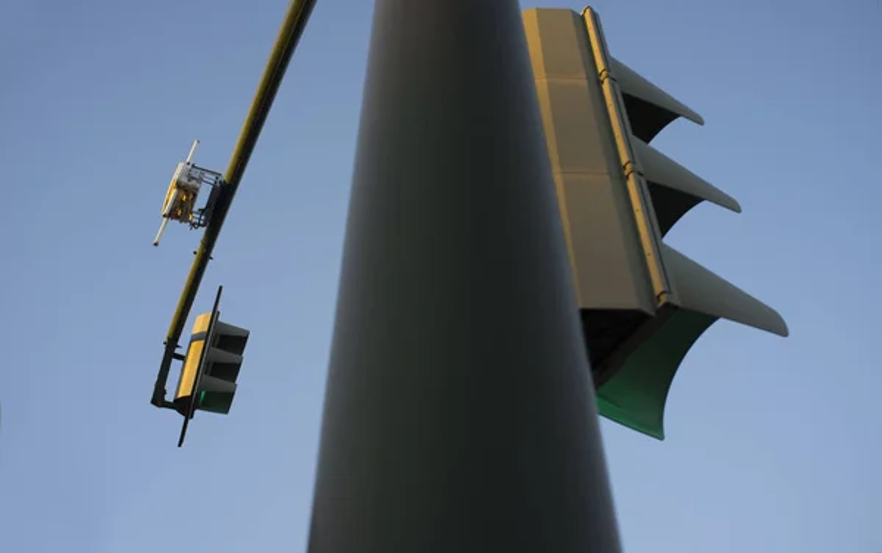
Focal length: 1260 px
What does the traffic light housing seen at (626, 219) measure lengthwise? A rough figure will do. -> roughly 1.0 m
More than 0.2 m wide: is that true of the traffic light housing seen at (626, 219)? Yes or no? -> yes
